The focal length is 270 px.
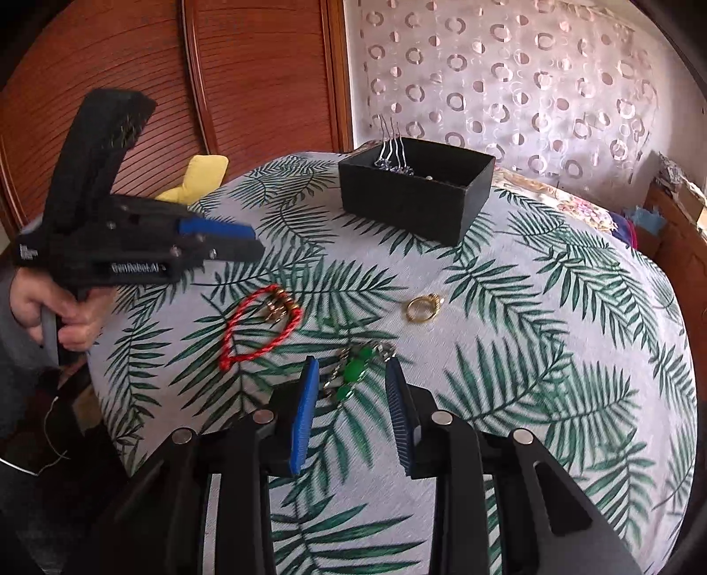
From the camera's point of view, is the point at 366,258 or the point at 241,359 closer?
the point at 241,359

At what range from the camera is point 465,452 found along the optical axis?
0.203ft

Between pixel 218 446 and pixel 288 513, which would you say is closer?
pixel 218 446

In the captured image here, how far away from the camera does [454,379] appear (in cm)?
14.4

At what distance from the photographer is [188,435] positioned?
6.1 centimetres

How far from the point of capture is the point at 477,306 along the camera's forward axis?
0.586 feet

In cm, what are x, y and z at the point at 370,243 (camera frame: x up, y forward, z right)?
(4.8, 23.7, 1.6)

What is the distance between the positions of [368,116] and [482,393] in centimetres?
242.8

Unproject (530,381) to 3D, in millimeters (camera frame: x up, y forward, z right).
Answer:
(-50, 134, 109)

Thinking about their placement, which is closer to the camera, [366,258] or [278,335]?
[278,335]

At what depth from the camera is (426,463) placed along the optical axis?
6.4 cm

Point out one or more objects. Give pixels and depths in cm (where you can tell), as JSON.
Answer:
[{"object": "gold ring", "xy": [422, 308]}, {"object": "yellow plush", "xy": [199, 177], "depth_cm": 54.6}, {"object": "black box", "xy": [416, 193], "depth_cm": 21.1}, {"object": "wooden wardrobe", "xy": [221, 89], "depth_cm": 64.9}, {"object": "leaf-print table", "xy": [553, 332], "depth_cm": 15.4}, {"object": "red cord bracelet", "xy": [261, 325]}]

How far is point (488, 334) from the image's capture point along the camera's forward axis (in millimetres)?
162

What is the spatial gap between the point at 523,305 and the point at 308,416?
0.170m

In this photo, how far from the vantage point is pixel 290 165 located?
41.9 cm

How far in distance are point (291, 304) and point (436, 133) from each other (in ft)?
7.053

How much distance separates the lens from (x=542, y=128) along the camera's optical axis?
1246 mm

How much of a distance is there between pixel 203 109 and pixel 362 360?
0.960 m
